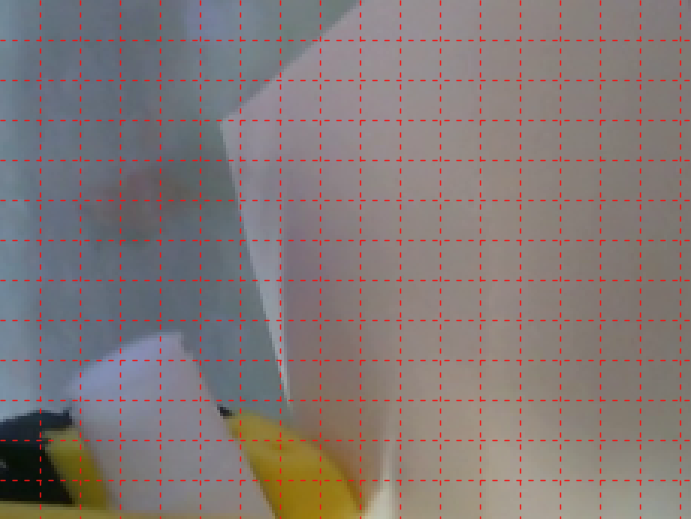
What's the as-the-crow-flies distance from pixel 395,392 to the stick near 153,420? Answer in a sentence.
The distance of pixel 395,392 from the stick near 153,420 is about 4cm.
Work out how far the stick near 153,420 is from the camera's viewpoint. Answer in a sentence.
From the look of it, the stick near 153,420 is 13cm from the camera.
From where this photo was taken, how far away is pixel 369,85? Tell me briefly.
The range from the camera to pixel 369,85 is 14cm.
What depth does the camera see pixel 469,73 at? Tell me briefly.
The camera is separated from pixel 469,73 by 12cm.
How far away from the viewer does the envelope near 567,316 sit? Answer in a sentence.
In this image, the depth of the envelope near 567,316 is roughly 11cm.
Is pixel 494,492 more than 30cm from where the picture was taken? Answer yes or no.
no
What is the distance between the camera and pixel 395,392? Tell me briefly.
The range from the camera to pixel 395,392 is 15cm.
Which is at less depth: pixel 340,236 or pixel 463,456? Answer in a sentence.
Out of pixel 340,236 and pixel 463,456, closest to the camera is pixel 463,456.
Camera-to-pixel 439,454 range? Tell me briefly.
The scene depth at pixel 439,454 is 14cm.
